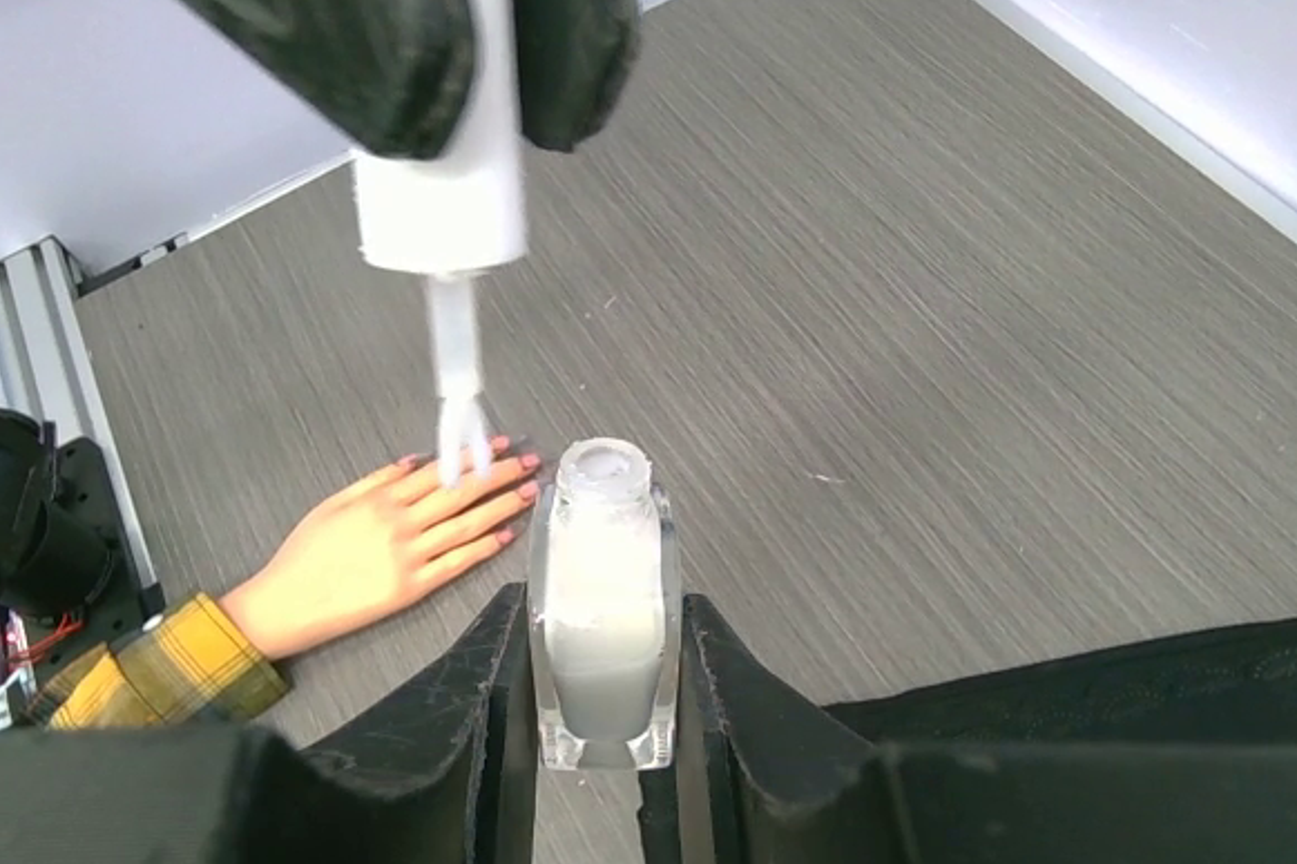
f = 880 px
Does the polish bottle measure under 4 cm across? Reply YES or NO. YES.
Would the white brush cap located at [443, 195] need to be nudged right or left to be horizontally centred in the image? right
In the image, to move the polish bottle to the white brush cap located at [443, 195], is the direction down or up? up
